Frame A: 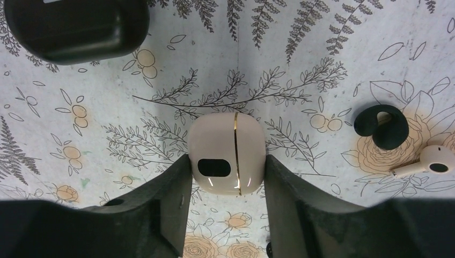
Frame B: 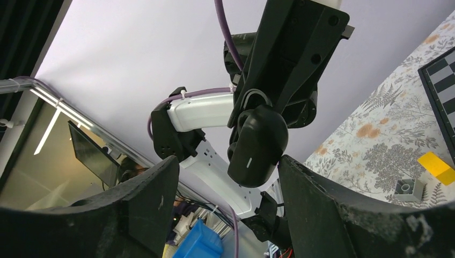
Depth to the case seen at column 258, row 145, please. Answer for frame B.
roughly 5.5 in
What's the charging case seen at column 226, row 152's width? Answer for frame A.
roughly 1.7 in
